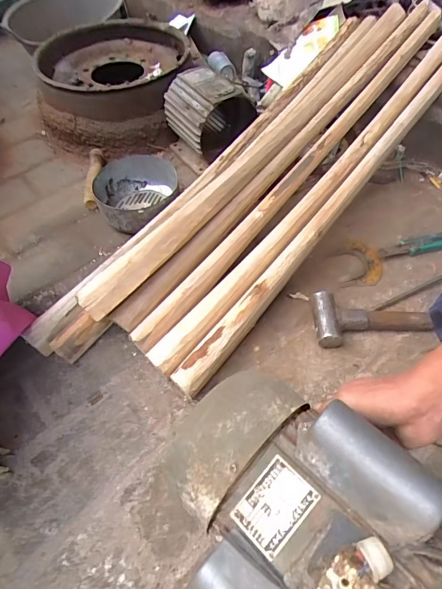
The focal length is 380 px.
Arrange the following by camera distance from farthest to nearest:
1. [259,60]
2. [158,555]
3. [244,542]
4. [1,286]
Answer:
[259,60] → [1,286] → [158,555] → [244,542]

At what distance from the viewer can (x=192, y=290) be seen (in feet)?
2.06

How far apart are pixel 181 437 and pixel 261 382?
0.330 ft

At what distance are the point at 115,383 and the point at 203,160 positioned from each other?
0.58m

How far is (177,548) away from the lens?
1.546ft

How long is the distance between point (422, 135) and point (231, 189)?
48.9 cm

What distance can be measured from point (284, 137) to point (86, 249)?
0.46 m

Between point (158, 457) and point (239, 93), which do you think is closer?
point (158, 457)

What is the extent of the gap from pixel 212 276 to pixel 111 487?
35.3 centimetres

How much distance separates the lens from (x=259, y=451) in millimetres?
348

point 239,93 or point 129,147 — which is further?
point 129,147

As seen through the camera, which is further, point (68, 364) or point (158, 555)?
point (68, 364)

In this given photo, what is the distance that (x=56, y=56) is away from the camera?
3.414ft

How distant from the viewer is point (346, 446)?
313 mm

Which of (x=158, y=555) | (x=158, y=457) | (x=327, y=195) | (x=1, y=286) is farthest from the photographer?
(x=327, y=195)

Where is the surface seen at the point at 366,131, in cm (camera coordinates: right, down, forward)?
(29.4, -32.9, 75.8)

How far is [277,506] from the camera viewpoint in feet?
1.09

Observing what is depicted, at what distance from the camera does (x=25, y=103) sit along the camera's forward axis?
4.128 feet

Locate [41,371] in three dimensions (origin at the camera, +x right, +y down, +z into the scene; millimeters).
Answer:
(-296, 127, 618)

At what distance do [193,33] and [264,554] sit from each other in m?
1.31

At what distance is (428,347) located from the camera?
604 millimetres

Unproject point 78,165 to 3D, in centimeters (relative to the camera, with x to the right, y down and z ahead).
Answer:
(-37.1, -33.7, 98.0)

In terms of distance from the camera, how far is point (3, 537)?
1.605 feet
